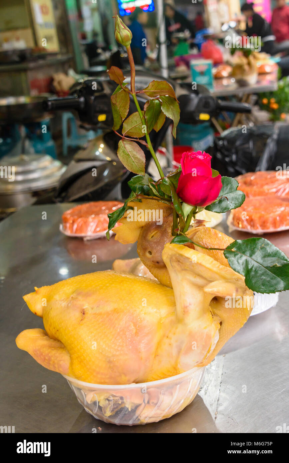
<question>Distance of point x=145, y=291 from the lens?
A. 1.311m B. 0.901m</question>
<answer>B</answer>
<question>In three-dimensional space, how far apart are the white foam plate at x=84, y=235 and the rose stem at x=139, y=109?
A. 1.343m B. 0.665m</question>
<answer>B</answer>
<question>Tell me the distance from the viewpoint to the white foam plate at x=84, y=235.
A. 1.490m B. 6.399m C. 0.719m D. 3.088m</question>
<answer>A</answer>
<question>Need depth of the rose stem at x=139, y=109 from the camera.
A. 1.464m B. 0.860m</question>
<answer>B</answer>
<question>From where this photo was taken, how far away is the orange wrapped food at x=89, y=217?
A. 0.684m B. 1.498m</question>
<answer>B</answer>
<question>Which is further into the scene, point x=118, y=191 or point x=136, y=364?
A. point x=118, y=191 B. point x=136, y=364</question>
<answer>A</answer>
